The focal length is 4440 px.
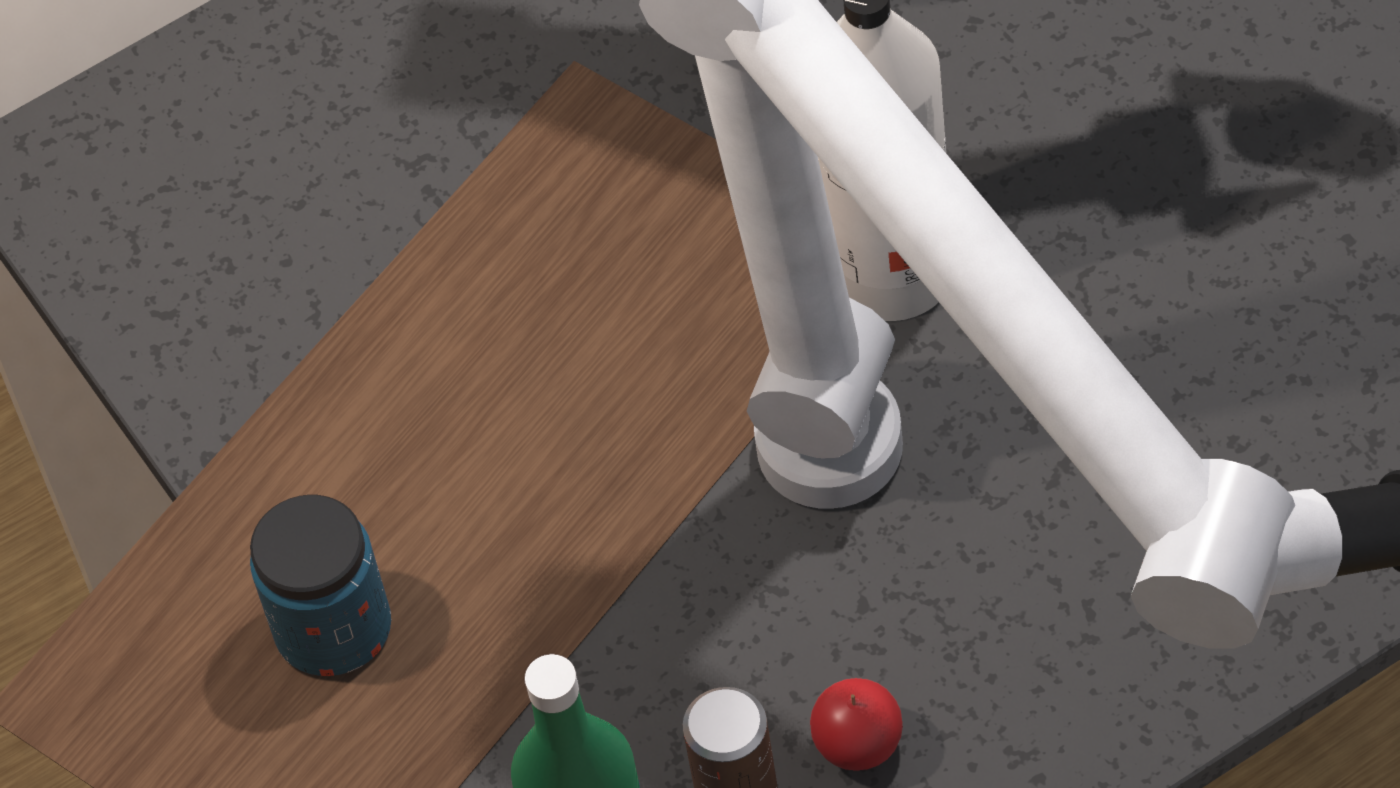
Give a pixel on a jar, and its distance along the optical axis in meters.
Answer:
[319,585], 2.886 meters

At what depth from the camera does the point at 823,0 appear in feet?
10.679

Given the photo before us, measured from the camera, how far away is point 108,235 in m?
3.197

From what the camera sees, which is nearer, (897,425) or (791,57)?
(791,57)

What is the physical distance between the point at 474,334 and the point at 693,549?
0.240 meters

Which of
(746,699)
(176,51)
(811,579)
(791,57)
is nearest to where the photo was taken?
(791,57)

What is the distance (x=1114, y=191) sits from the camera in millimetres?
3139

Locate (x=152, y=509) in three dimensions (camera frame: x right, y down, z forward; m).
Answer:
(-0.460, 0.097, 3.732)

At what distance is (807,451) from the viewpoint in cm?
297.0

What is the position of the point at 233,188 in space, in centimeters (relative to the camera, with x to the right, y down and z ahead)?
(-33.7, -14.9, 321.0)

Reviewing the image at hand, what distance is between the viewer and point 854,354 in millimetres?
2925

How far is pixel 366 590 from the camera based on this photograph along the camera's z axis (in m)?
2.920

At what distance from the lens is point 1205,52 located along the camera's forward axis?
3.198m

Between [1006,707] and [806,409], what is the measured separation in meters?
0.236

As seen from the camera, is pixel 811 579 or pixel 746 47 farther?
pixel 811 579

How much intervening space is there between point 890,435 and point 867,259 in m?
0.125

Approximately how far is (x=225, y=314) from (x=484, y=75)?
269 millimetres

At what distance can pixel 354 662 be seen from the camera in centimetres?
296.7
